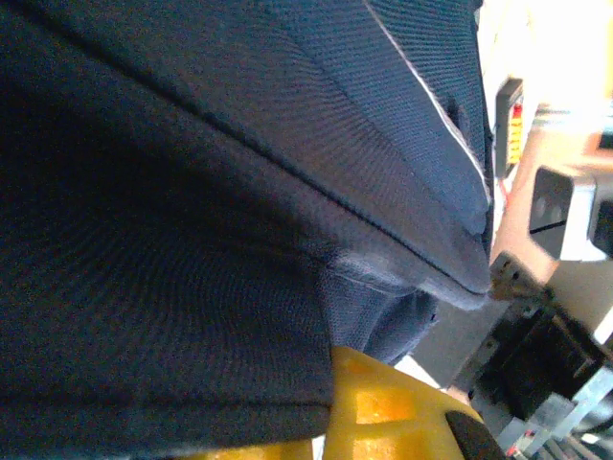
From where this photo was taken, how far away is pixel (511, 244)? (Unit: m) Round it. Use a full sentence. Pixel (511, 244) appears at a camera distance of 0.74m.
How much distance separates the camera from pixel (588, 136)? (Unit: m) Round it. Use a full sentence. Pixel (588, 136) lies at roughly 0.73m from the camera.
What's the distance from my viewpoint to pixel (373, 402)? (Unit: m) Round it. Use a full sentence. The distance from the camera to pixel (373, 402) is 0.07m.
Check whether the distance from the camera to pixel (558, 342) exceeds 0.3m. No.
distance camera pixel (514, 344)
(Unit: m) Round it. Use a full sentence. Pixel (514, 344) is at a depth of 0.19m.
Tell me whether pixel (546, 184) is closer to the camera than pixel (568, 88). Yes.
